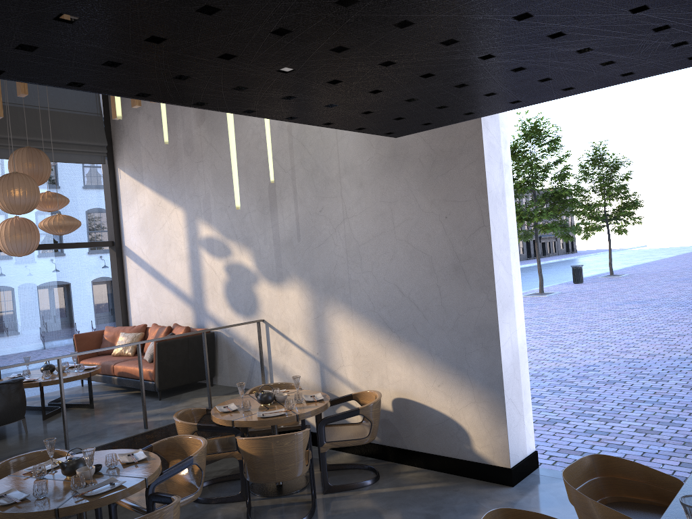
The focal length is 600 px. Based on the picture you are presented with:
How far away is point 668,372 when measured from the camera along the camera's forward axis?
8779mm

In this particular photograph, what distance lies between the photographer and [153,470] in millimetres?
3986

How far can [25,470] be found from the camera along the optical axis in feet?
13.6

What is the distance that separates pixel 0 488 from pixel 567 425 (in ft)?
18.1

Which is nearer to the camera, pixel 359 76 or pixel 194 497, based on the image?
pixel 359 76

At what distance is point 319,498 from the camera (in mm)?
5156

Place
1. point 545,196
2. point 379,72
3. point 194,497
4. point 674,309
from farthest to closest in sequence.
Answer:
point 545,196 → point 674,309 → point 194,497 → point 379,72

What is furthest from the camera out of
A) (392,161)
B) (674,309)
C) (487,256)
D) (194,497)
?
(674,309)

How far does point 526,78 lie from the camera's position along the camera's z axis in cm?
86

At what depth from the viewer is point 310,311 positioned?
6.52 meters

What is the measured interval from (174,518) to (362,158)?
3.70 metres

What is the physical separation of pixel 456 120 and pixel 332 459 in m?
5.51

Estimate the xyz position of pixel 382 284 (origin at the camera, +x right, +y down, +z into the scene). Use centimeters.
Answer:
(35, 25, 585)

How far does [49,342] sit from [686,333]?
11350 mm

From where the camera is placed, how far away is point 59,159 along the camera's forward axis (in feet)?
27.9

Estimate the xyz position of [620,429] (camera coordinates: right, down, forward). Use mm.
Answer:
(2938, 1822, 6426)

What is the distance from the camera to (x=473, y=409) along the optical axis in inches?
207

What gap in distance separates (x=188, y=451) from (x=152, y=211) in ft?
15.2

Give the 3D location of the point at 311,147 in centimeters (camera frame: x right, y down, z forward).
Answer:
(-36, -119, 635)

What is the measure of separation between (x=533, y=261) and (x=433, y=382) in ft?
171

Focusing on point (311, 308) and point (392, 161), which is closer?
point (392, 161)

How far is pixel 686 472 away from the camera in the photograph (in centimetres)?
516
